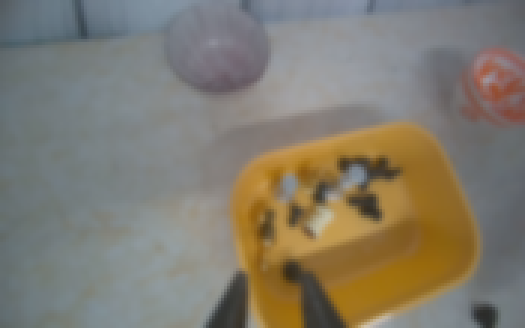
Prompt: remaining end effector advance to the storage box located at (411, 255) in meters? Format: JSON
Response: {"value_m": 0.10}

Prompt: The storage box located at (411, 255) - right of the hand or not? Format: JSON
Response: {"value": true}

